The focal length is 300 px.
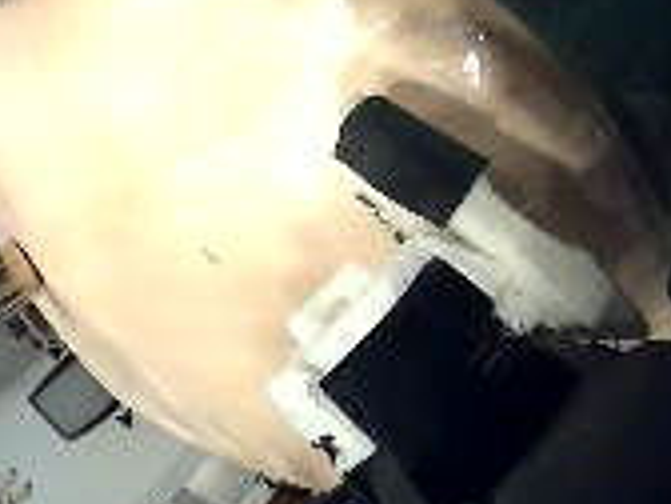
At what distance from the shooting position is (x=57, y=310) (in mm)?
378

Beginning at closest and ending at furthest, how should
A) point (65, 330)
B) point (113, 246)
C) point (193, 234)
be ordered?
point (193, 234)
point (113, 246)
point (65, 330)

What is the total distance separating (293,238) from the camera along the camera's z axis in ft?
0.354

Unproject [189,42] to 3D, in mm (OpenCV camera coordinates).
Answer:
(-42, -63, 70)

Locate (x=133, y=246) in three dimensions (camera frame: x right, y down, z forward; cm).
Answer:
(-11.3, 0.2, 15.0)

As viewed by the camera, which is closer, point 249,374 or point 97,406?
point 249,374

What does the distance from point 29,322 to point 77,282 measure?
1246 mm

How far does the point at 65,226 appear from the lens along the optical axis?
177mm

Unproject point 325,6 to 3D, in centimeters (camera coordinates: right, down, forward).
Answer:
(0.2, -5.8, 5.9)

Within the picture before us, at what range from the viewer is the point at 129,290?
0.619 feet

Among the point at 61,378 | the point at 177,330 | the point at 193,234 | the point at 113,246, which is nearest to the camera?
the point at 193,234

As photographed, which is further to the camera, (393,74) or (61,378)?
(61,378)

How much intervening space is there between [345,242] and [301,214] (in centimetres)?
1.7

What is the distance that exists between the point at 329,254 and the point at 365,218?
0.066 feet

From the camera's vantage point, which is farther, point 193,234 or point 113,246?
point 113,246

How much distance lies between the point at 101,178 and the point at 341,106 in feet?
0.437

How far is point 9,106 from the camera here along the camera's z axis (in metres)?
0.117

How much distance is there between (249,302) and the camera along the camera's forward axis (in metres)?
0.140

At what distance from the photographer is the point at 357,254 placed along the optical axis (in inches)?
4.10

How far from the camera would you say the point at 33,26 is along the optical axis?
0.238ft

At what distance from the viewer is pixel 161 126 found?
93 mm

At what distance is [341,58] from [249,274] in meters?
0.092

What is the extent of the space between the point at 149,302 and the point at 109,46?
0.165 m
